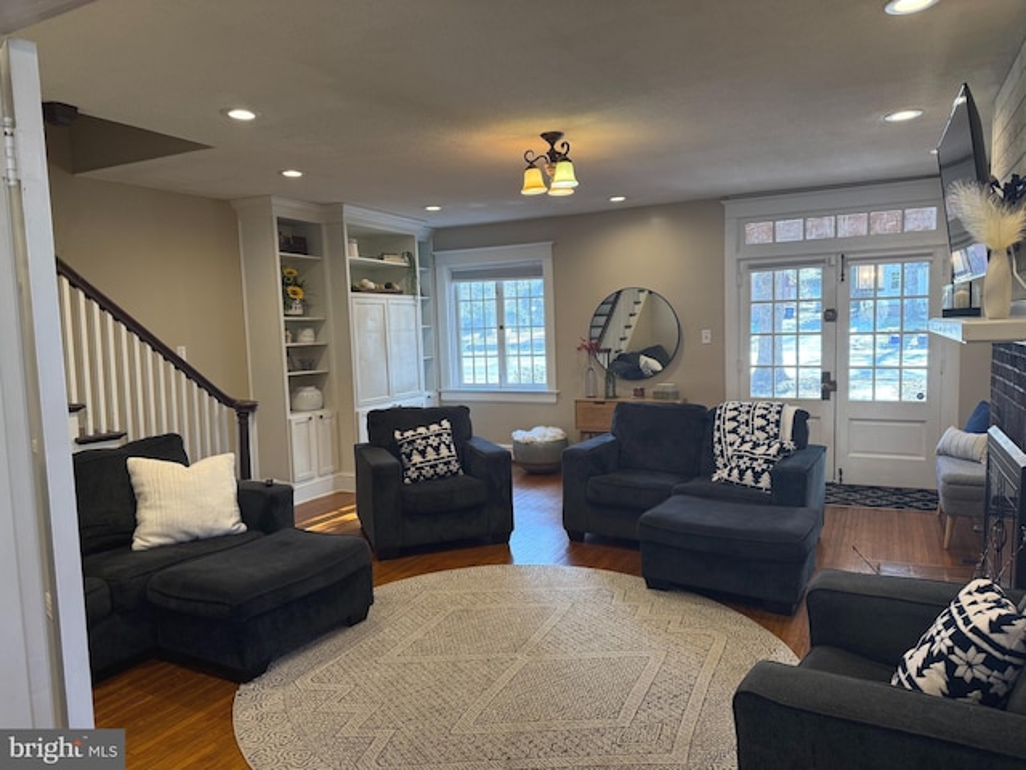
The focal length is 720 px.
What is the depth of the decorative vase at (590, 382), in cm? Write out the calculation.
Endpoints: (591, 365), (590, 398)
Physical size ~ 30.4 cm
Apparent size = sqrt((591 - 590)**2 + (398 - 365)**2) = 33 px
Distance = focal length * physical size / apparent size = 720 * 30.4 / 33 = 663.3 cm
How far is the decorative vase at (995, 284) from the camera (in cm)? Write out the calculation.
Endpoints: (999, 250), (996, 319)
Physical size ~ 22.2 cm
Apparent size = sqrt((999 - 996)**2 + (319 - 250)**2) = 69 px
Distance = focal length * physical size / apparent size = 720 * 22.2 / 69 = 231.7 cm
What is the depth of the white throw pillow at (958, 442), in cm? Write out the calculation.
Endpoints: (938, 440), (987, 450)
Physical size ~ 29.8 cm
Apparent size = sqrt((987 - 938)**2 + (450 - 440)**2) = 50 px
Distance = focal length * physical size / apparent size = 720 * 29.8 / 50 = 429.1 cm
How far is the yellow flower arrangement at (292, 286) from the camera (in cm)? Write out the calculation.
Endpoints: (292, 267), (295, 309)
Physical size ~ 33.6 cm
Apparent size = sqrt((295 - 292)**2 + (309 - 267)**2) = 42 px
Distance = focal length * physical size / apparent size = 720 * 33.6 / 42 = 576.0 cm
